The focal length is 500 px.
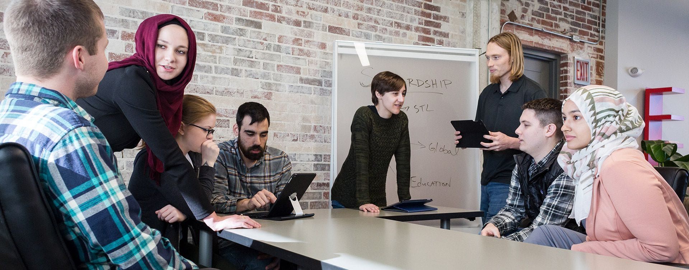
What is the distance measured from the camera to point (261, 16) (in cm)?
369

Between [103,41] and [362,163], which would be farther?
[362,163]

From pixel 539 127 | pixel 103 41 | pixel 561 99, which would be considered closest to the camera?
pixel 103 41

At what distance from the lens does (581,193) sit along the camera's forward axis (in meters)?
1.95

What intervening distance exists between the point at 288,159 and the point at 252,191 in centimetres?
30

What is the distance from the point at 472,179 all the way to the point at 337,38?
1.60 metres

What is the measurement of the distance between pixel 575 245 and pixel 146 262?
1.38 m

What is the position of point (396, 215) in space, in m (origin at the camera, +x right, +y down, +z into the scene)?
(0.27, 0.42, 2.60)

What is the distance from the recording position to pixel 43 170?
951 millimetres

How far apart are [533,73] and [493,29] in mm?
964

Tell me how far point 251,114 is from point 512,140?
59.2 inches

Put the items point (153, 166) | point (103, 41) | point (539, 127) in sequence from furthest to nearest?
point (539, 127) > point (153, 166) > point (103, 41)

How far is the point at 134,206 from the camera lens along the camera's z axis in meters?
1.07

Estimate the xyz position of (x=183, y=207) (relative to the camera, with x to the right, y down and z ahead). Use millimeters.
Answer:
(-668, 300, 2082)

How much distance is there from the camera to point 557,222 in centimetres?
214

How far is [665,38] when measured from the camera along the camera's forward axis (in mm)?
6094

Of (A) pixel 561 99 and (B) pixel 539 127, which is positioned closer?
(B) pixel 539 127

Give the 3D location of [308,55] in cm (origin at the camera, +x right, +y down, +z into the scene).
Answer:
(-28, -62, 391)

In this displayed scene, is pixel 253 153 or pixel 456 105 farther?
pixel 456 105

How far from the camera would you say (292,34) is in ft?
12.6

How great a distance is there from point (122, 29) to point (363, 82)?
5.58 ft

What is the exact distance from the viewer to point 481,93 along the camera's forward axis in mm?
3355

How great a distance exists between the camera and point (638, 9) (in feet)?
19.0
